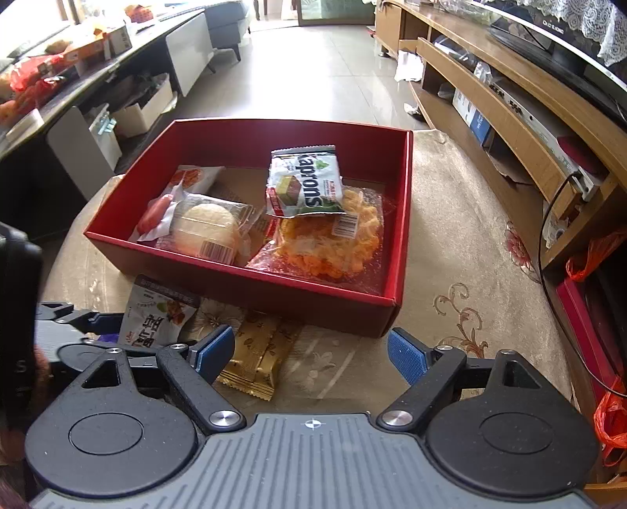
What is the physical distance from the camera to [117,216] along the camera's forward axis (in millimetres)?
250

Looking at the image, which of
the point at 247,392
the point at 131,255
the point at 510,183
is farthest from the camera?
the point at 510,183

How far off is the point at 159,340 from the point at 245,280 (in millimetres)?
107

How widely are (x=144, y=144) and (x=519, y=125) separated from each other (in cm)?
88.1

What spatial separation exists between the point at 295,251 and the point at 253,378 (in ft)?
0.320

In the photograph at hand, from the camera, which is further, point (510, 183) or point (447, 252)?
point (510, 183)

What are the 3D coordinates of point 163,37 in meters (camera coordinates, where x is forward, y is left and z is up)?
(0.658, 0.502, 0.759)

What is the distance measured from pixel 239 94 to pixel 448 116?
33.27 inches

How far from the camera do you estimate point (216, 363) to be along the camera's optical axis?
0.104 meters

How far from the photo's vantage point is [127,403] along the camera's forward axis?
5.3 cm

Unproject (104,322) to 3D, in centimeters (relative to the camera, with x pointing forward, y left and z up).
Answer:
(19.6, 17.5, -4.9)

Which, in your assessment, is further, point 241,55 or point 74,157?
point 241,55

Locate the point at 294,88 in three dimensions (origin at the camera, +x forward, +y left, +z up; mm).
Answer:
(1053, 79, 725)

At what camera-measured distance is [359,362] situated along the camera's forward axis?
0.214 metres

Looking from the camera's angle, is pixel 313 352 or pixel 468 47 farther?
pixel 468 47

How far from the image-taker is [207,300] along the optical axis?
9.76 inches

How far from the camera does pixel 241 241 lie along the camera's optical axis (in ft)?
0.797

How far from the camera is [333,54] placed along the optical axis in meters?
1.322

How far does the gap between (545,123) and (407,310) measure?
42.1 centimetres

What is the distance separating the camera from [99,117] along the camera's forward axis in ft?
1.631

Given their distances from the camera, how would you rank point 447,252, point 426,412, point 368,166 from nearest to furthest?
point 426,412 < point 447,252 < point 368,166

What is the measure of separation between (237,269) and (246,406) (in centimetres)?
10.7

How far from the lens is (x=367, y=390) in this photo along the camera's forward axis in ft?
0.663
